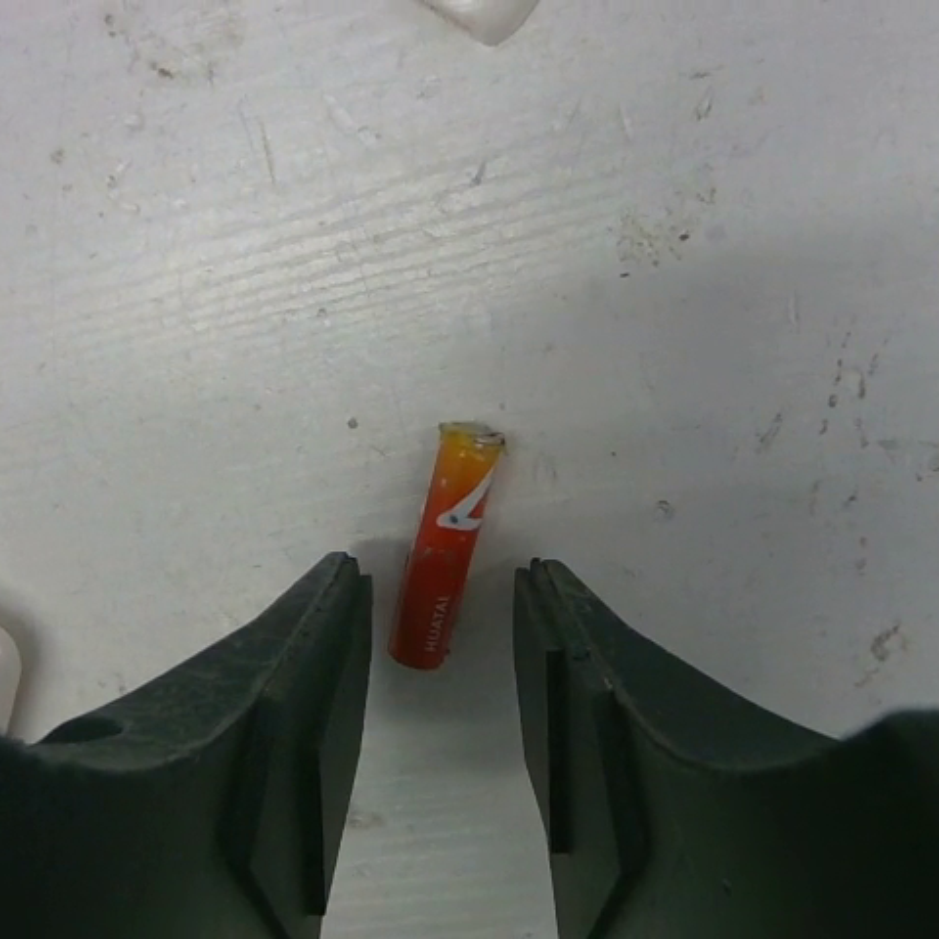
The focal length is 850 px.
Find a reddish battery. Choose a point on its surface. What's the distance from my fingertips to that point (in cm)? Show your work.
Where the fingertips would meet: pixel (440, 572), depth ≈ 14.9 cm
Reddish battery: pixel (472, 445), depth ≈ 14.0 cm
Ahead = object depth − fingertip depth = 14.0 − 14.9 = -0.9 cm
Right of the fingertips ≈ 0.5 cm
Down from the fingertips ≈ -2.2 cm
Distance = √(ahead² + right² + down²) = √((-0.9)² + 0.5² + (-2.2)²) = 2.4 cm
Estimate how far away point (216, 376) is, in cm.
15.0
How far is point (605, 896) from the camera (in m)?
0.07
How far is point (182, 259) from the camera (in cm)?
14.7
